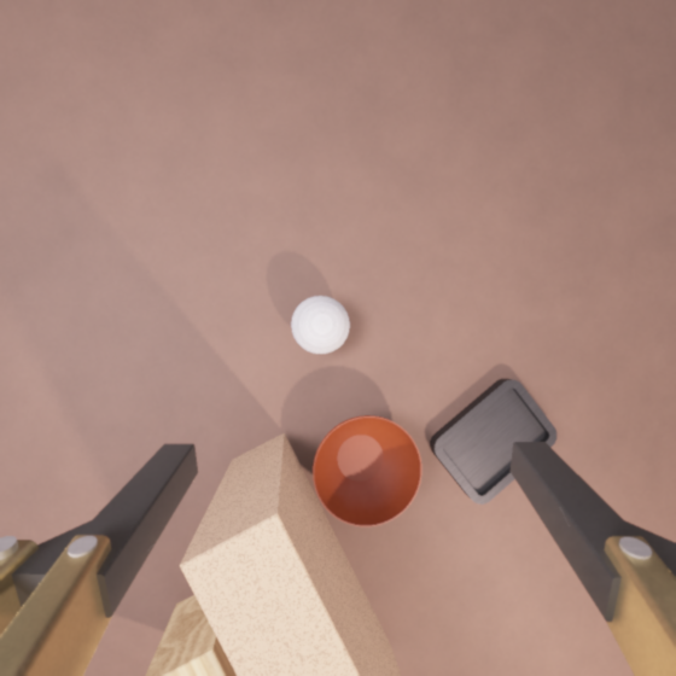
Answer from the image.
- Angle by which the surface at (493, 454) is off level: 0°
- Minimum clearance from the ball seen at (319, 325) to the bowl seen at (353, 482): 6.7 centimeters
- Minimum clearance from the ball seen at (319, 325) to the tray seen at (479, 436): 14.3 centimeters
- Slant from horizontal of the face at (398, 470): 50°
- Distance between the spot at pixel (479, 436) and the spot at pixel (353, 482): 14.4 centimeters
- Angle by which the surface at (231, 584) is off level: 0°
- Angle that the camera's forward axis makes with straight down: 6°
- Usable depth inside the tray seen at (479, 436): 0.8 centimeters
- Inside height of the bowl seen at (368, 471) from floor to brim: 4.5 centimeters
